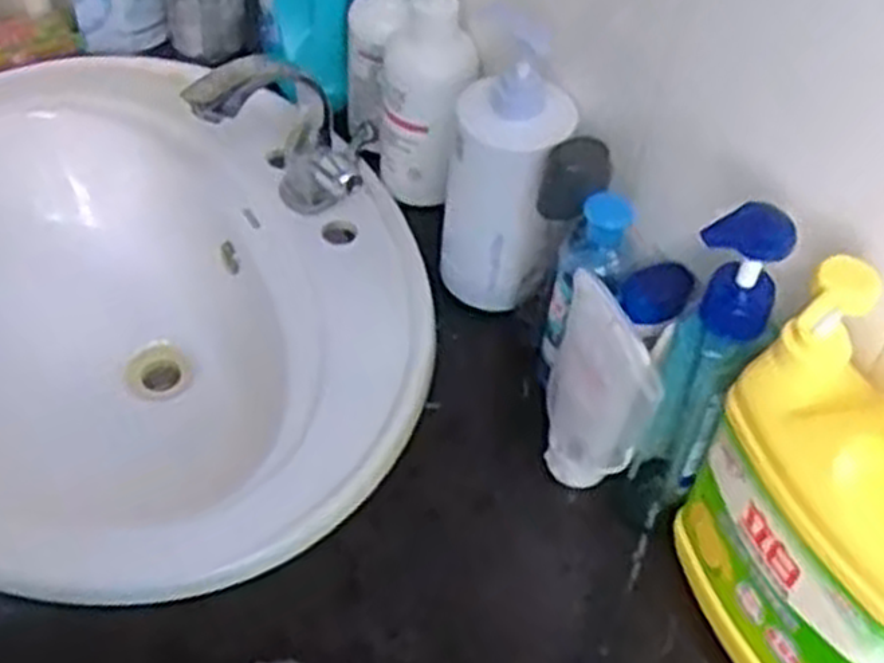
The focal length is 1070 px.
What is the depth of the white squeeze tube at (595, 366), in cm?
65.4
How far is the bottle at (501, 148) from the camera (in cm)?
73.9
